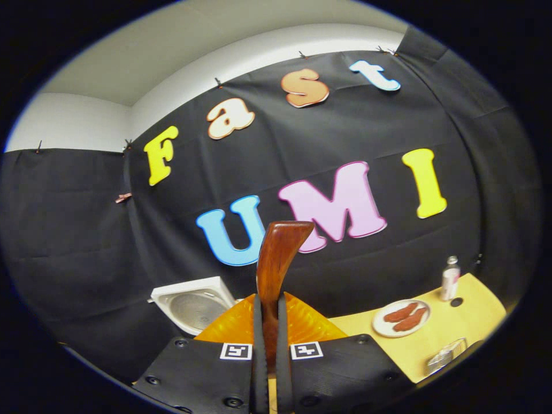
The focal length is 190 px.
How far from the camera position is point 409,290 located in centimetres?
56.2

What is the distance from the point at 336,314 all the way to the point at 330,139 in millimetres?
860

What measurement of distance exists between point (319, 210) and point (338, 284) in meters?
0.36

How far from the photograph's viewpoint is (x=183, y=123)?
84.9 centimetres

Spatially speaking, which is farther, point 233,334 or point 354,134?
point 354,134

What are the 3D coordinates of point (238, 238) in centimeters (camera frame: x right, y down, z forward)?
(-16.2, 15.6, 78.9)

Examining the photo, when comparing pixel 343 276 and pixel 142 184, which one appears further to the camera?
pixel 142 184

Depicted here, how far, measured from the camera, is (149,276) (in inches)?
32.34

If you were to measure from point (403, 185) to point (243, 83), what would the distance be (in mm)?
971

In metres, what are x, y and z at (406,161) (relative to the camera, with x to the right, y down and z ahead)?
(0.536, -0.215, 0.597)

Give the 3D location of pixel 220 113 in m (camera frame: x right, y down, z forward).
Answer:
(-0.279, -0.549, 0.807)

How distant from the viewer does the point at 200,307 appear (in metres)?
0.40

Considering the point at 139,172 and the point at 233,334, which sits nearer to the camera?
the point at 233,334

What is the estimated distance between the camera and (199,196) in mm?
823

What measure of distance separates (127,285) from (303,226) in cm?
129.3

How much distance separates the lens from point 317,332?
0.07 metres

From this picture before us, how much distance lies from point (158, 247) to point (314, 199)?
846 mm

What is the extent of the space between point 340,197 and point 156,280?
1.07m

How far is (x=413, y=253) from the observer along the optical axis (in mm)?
571

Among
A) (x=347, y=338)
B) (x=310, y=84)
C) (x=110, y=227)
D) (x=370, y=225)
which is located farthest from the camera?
(x=110, y=227)

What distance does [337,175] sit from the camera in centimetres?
67.4

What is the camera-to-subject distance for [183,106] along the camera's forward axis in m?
0.87

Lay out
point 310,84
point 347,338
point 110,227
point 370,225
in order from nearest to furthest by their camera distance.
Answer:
point 347,338, point 370,225, point 310,84, point 110,227
